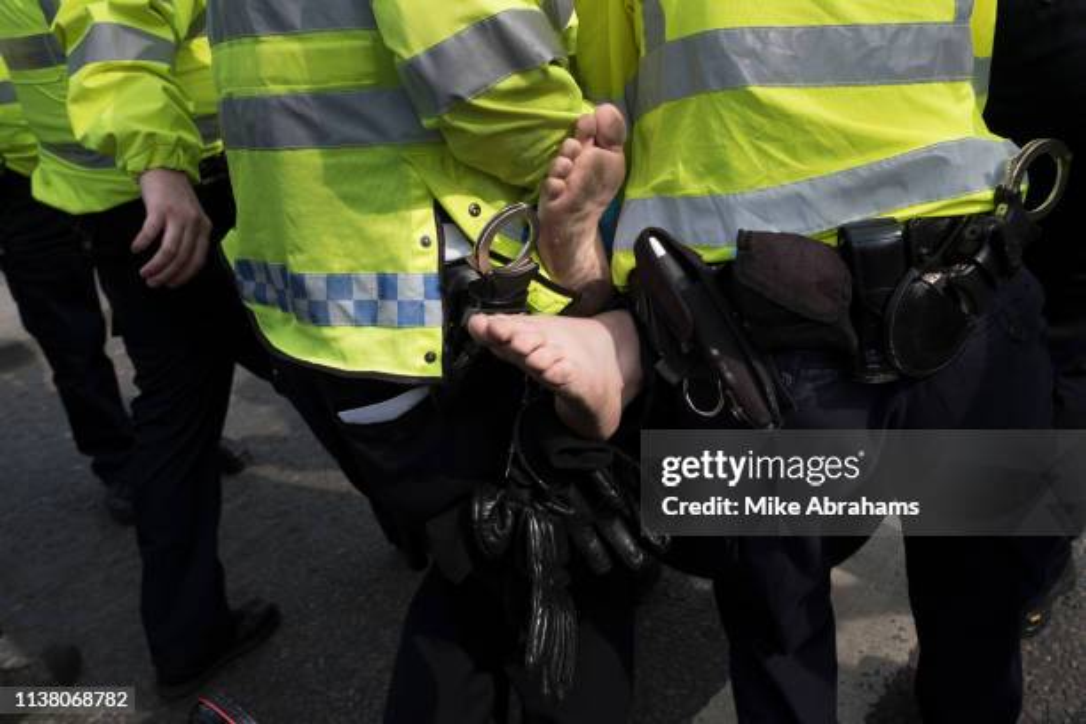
Operator: How far off is pixel (x=980, y=604) from the black trouser at (x=176, y=426) in centimeters?
Robot: 117.1 cm
Operator: Report the point-to-point distance between the utility belt at (x=831, y=297) and pixel (x=712, y=329). I need it in centimeters.
Robot: 11.5 cm
Operator: Find which of the utility belt at (x=831, y=297) and the black trouser at (x=176, y=426) lies farther from the camera.
Robot: the black trouser
Operator: How far off is the black pouch on belt at (x=700, y=334) from whoever took this picture in centimeters?
Robot: 115.0 cm
Operator: the depth at pixel (x=980, y=604) in centimeters?
Robot: 136.5 cm
Operator: Work out how far the black pouch on belt at (x=700, y=334) is from pixel (x=980, y=243). I need it in centimeters.
Robot: 28.8 cm
